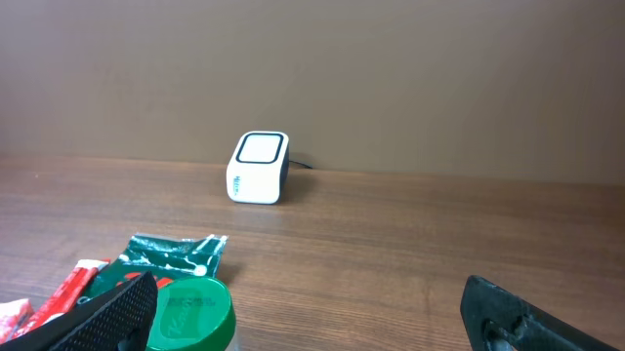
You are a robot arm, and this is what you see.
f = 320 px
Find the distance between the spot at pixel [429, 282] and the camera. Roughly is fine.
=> Approximately 0.36 metres.
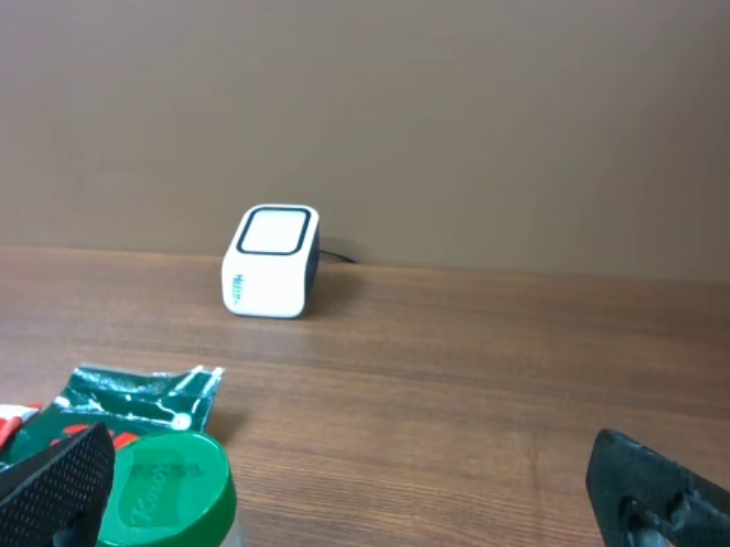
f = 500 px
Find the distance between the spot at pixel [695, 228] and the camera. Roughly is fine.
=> Approximately 0.58 metres.
